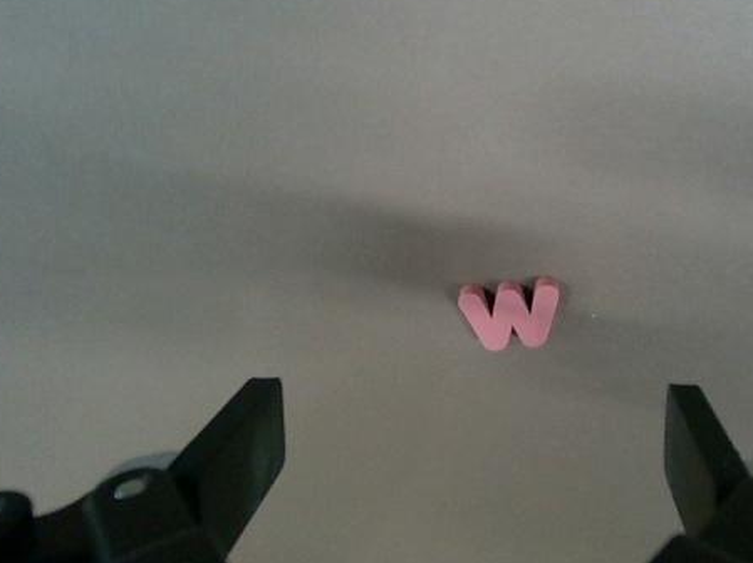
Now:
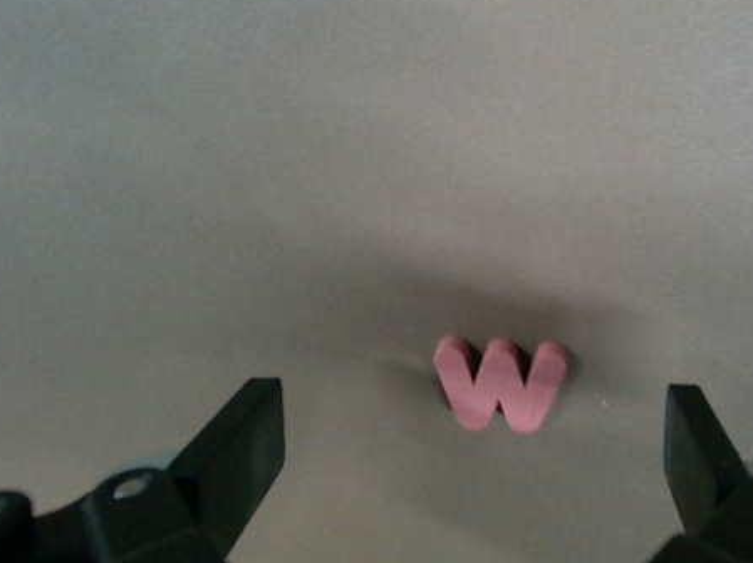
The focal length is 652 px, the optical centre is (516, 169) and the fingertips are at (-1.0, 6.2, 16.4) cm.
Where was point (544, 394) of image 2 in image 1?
[548, 317]
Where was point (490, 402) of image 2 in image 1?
[506, 329]
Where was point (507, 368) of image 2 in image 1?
[515, 304]
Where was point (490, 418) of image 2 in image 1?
[507, 340]
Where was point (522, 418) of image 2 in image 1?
[533, 336]
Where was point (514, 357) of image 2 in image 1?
[520, 294]
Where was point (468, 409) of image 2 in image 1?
[489, 335]
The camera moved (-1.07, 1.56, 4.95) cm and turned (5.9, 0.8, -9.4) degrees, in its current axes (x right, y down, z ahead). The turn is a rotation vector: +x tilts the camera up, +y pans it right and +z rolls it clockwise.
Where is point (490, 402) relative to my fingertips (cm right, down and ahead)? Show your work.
Same point in image 1: (506, 329)
Lens distortion: small
Without the rotation = (506, 329) rotated by (-5.9, -0.8, 9.4) degrees = (464, 397)
Disparity in x = 464 - 490 = -26 px
Pixels from centre = 464 - 516 = -52 px
Depth = (focal length * move right - pixels from centre * move ahead) / disparity = (652 * (-1.07) - (-52) * 4.95) / (-26) = (-697.64 - (-257.4)) / (-26) = -440.24 / (-26) = 16.9 cm
Right of the camera = (x - centre x) * depth / focal length = (490 - 516) * 16.9 / 652 = -0.7 cm
Down from the camera = (y - centre y) * depth / focal length = (402 - 169) * 16.9 / 652 = 6.0 cm
From the fingertips = (right, down, depth) - fingertips = (-0.7, 6.0, 16.9) - (-1.0, 6.2, 16.4) = (0.3, -0.2, 0.5) cm
Between the fingers? maybe
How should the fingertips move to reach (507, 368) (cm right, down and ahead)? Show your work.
Same point in image 1: (515, 304)
Lens distortion: small
Without the rotation = (515, 304) rotated by (-5.9, -0.8, 9.4) degrees = (478, 373)
Disparity in x = 478 - 507 = -29 px
Pixels from centre = 478 - 516 = -38 px
Depth = (focal length * move right - pixels from centre * move ahead) / disparity = (652 * (-1.07) - (-38) * 4.95) / (-29) = (-697.64 - (-188.1)) / (-29) = -509.54 / (-29) = 17.6 cm
Right of the camera = (x - centre x) * depth / focal length = (507 - 516) * 17.6 / 652 = -0.2 cm
Down from the camera = (y - centre y) * depth / focal length = (368 - 169) * 17.6 / 652 = 5.4 cm
From the fingertips = (right, down, depth) - fingertips = (-0.2, 5.4, 17.6) - (-1.0, 6.2, 16.4) = (0.8, -0.8, 1.2) cm
Between the fingers? maybe
